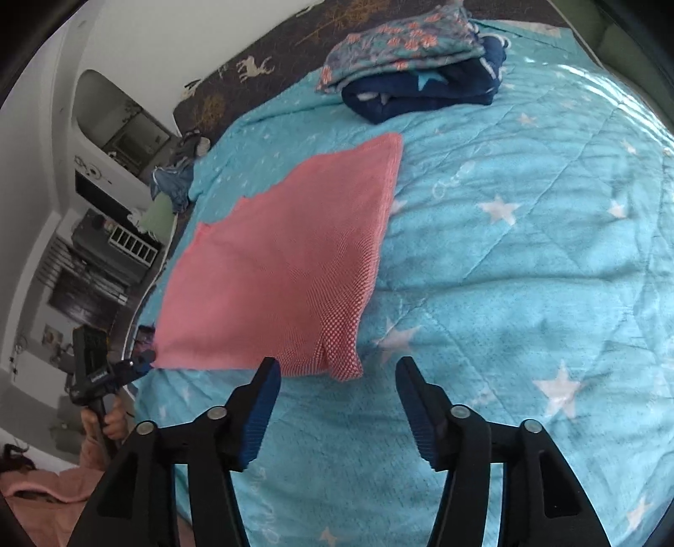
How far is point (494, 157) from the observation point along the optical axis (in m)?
0.164

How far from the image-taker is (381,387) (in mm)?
136

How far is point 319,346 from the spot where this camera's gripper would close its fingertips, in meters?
0.024

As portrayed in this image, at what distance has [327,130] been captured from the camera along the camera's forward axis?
367 mm

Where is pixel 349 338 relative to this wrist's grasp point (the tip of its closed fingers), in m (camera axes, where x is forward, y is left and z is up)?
(0.008, -0.005, 0.014)

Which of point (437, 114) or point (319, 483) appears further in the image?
point (437, 114)

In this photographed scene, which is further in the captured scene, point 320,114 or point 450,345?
point 320,114

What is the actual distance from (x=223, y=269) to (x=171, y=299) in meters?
0.134

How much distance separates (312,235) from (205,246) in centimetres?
22.6

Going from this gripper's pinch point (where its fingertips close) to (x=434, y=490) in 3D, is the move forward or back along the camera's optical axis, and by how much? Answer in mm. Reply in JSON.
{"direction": "back", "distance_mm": 36}

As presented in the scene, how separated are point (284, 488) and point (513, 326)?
165mm

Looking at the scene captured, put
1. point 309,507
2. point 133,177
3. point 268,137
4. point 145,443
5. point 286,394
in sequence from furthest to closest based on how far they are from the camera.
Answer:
point 133,177 → point 268,137 → point 286,394 → point 309,507 → point 145,443

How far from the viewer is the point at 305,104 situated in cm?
64.7

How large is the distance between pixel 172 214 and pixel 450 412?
1.526 metres

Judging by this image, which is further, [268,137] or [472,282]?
[268,137]

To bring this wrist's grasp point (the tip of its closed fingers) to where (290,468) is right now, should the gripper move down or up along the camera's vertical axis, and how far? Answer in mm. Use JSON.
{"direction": "down", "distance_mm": 72}

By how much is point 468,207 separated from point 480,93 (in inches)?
7.10

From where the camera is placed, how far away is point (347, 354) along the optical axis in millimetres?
134

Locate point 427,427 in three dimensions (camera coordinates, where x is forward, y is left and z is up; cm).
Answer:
(7.2, -2.8, -4.2)

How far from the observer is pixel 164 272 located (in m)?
0.988

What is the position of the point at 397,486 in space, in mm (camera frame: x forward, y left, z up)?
(103, -30, -95)

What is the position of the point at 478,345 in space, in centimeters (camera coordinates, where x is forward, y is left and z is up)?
(11.9, -7.2, -2.5)

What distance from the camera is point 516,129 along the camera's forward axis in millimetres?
168

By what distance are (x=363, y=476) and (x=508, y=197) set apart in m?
0.198

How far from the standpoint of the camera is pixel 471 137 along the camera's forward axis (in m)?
0.188

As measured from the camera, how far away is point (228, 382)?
0.204 m

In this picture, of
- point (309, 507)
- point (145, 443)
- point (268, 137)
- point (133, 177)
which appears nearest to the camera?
point (145, 443)
